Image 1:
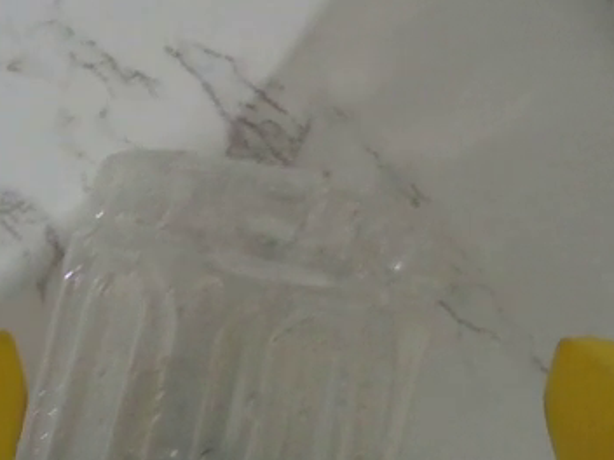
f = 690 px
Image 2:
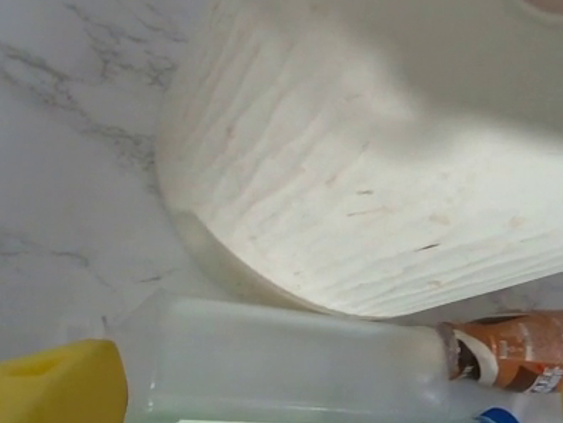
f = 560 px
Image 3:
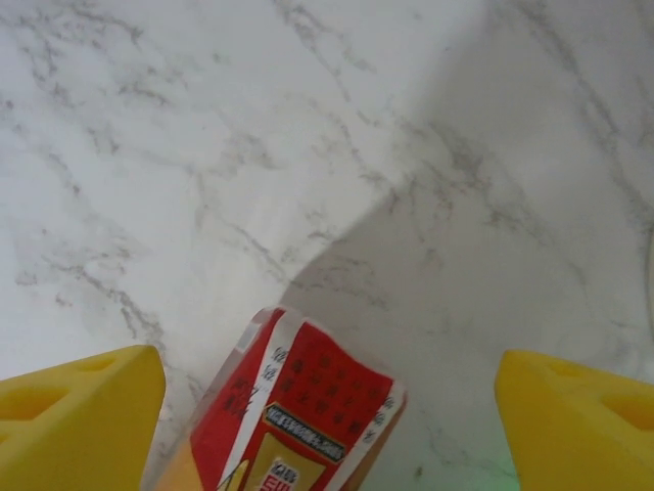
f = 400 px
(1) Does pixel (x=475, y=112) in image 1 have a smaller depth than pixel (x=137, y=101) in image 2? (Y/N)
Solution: Y
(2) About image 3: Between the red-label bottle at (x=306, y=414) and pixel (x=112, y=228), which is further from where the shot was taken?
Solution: Pixel (x=112, y=228)
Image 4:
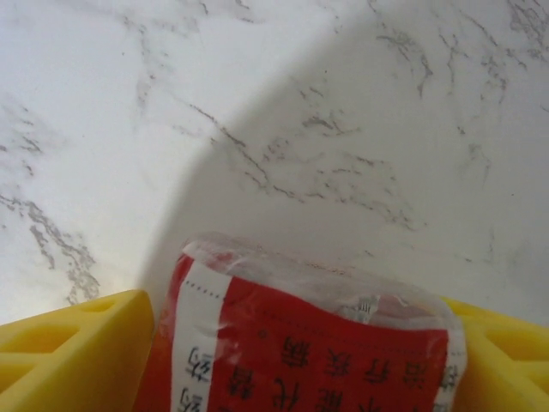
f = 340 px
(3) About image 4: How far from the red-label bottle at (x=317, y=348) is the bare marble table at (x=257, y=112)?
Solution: 73 millimeters
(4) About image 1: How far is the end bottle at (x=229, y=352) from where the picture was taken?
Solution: 152 millimeters
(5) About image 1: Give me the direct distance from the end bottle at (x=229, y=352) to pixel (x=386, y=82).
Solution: 74 millimeters
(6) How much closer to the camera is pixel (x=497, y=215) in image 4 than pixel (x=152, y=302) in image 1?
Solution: 24 millimeters
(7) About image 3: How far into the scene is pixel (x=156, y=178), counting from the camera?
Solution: 172 millimeters
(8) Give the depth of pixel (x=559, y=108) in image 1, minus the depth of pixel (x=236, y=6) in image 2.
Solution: -41 millimeters
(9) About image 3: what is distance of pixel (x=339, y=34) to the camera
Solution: 214 millimeters
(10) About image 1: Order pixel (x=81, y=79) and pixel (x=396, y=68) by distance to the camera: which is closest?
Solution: Pixel (x=81, y=79)
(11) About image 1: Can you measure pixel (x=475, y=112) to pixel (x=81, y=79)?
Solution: 96 millimeters
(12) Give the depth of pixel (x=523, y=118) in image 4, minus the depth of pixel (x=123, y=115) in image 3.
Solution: -44 millimeters
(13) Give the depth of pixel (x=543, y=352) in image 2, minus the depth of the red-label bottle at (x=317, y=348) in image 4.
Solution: 300 millimeters
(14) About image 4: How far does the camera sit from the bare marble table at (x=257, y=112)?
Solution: 106 millimeters
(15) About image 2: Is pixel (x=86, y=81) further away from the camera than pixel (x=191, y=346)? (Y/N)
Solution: Y
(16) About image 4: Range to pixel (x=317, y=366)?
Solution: 59 millimeters
